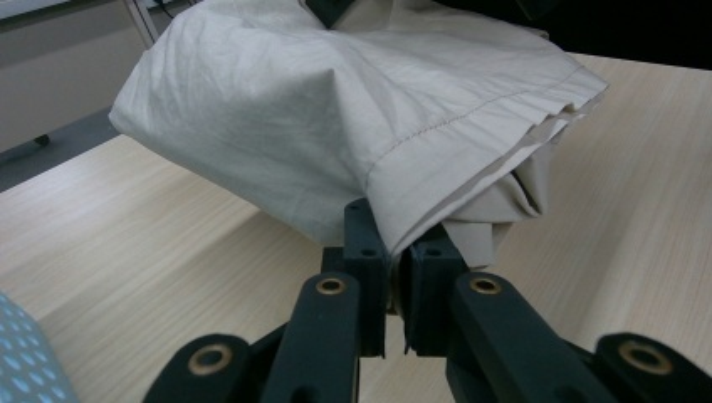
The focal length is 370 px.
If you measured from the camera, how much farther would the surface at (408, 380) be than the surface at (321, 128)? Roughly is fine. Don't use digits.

sixty-five millimetres

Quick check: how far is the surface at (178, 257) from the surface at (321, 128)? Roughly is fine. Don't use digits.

one hundred ninety-nine millimetres

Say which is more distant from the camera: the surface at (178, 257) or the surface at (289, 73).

the surface at (178, 257)

